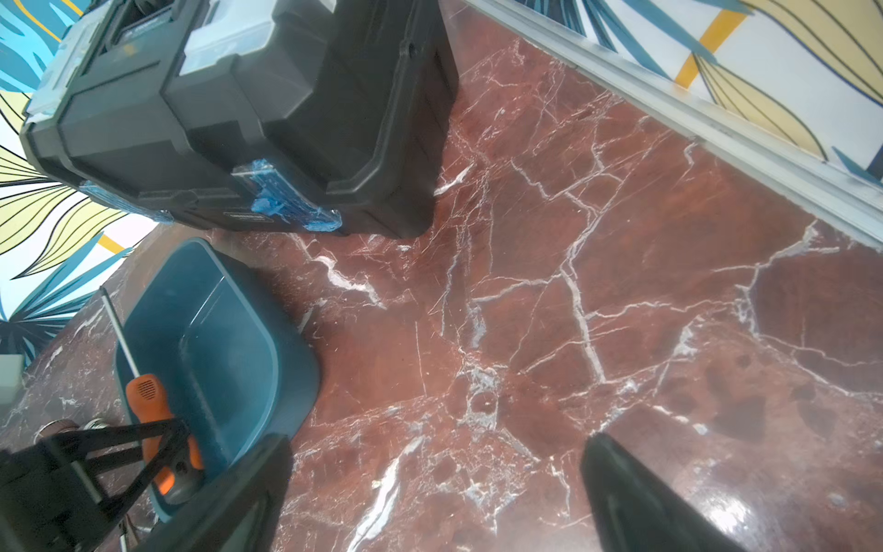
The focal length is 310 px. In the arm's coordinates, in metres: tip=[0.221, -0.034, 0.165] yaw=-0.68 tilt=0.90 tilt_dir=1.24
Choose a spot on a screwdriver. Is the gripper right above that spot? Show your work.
Screwdriver: pixel (173, 487)
Going straight down, the gripper lands at: (519, 420)
Error right in the image: about -0.261 m
Error up in the image: about -0.050 m
Image right, in the arm's axes = (cos(yaw), sin(yaw)) = (cos(-0.68), sin(-0.68)) = (0.778, -0.629)
Image up, in the arm's axes = (-sin(yaw), cos(yaw)) = (0.629, 0.778)
Move = error right * image right + error up * image up = -0.261 * (0.778, -0.629) + (-0.050) * (0.629, 0.778) = (-0.235, 0.125) m
New position = tip + move = (0.221, -0.034) + (-0.235, 0.125) = (-0.014, 0.091) m
Length of the move = sqrt((-0.235)^2 + 0.125^2) = 0.266 m
Lined up (within 0.02 m)? 0.266 >= 0.02, so no
